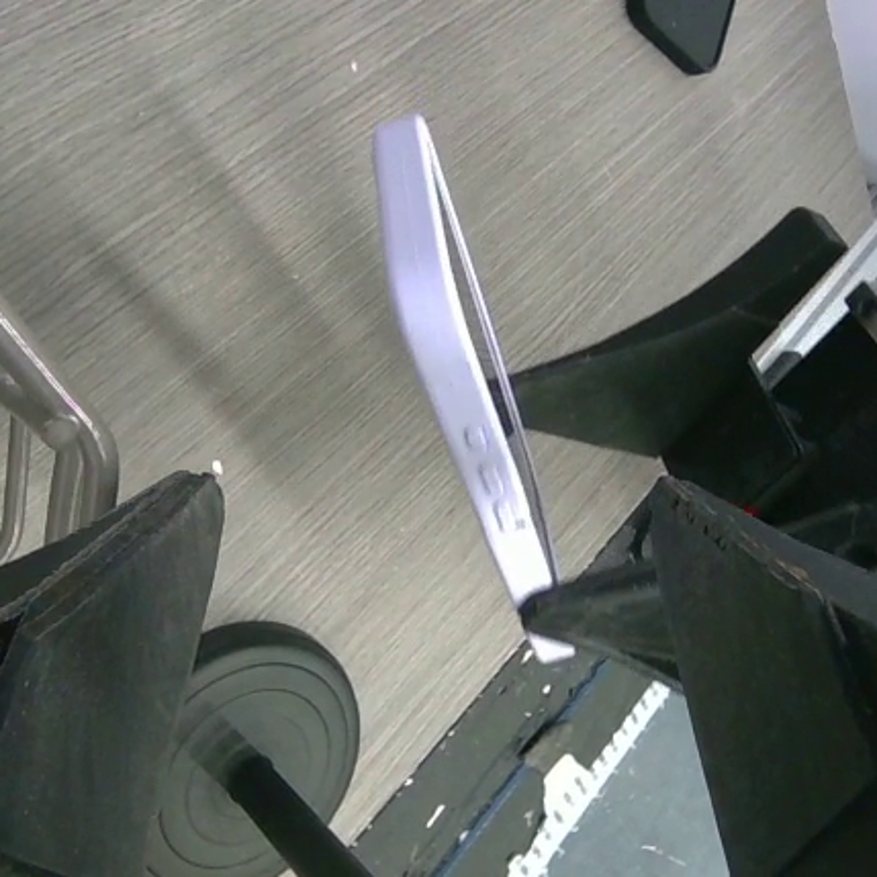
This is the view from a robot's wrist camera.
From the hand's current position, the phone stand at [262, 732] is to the left.
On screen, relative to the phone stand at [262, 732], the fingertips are higher.
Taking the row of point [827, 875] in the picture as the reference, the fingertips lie above it.
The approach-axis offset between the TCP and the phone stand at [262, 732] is 0.018m.
